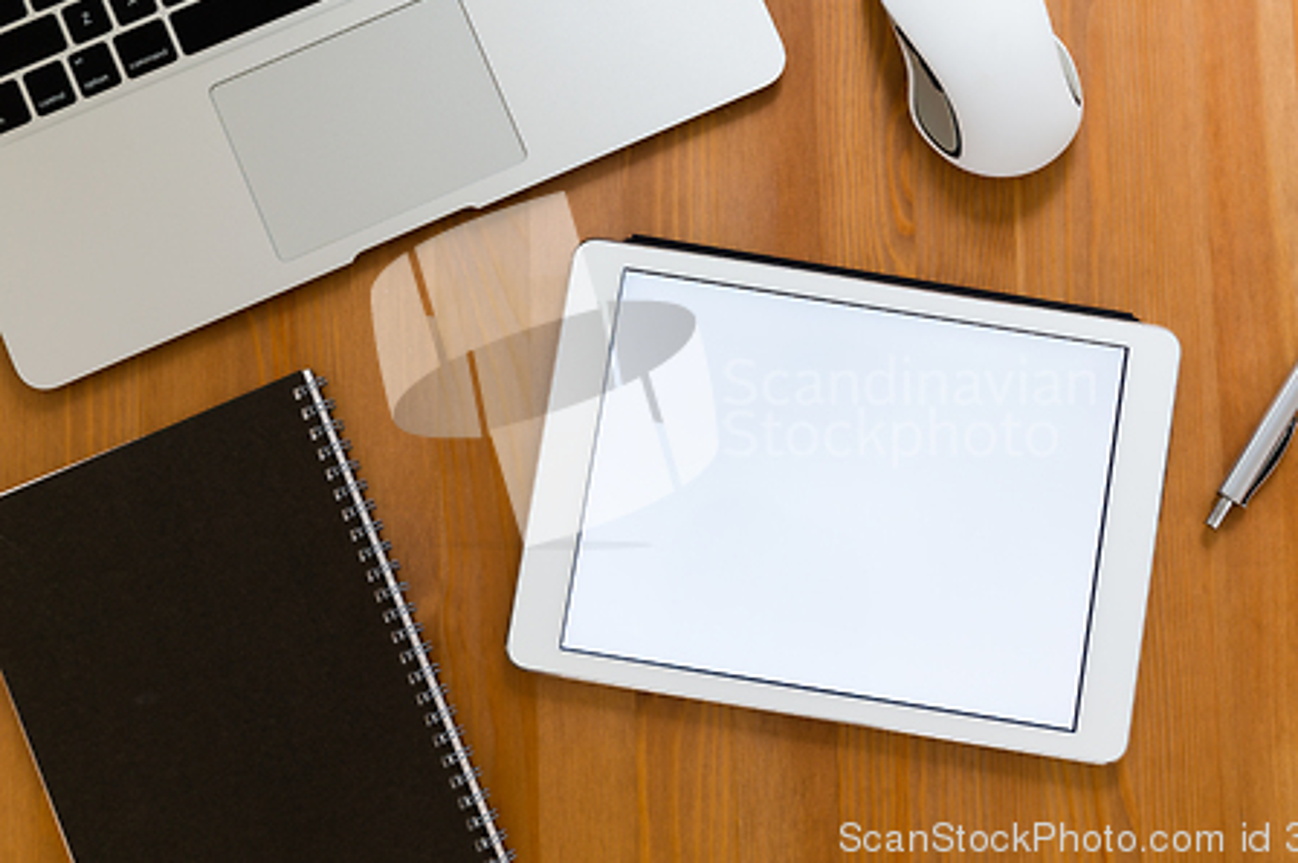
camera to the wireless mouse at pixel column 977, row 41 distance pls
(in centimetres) Roughly 50.5 centimetres.
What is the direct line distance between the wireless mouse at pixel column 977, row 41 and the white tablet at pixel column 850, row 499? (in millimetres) Roughly 181 millimetres.
